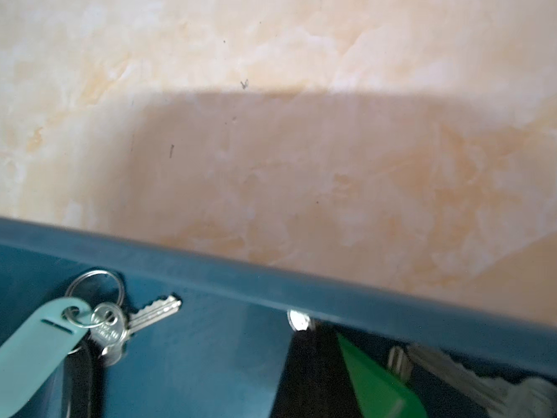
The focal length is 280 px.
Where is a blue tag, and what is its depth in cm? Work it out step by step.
Location: (19, 367)
Edge pixels: (2, 344), (43, 383)
Apparent size = √((43 − 2)² + (383 − 344)²) = 57 px
Physical size ≈ 2.2 cm
Distance from the camera = focal length × physical size ÷ apparent size = 280 × 2.2 ÷ 57 = 10.8 cm
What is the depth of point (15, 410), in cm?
11.2
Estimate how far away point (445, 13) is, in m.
0.117
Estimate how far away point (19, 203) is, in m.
0.162
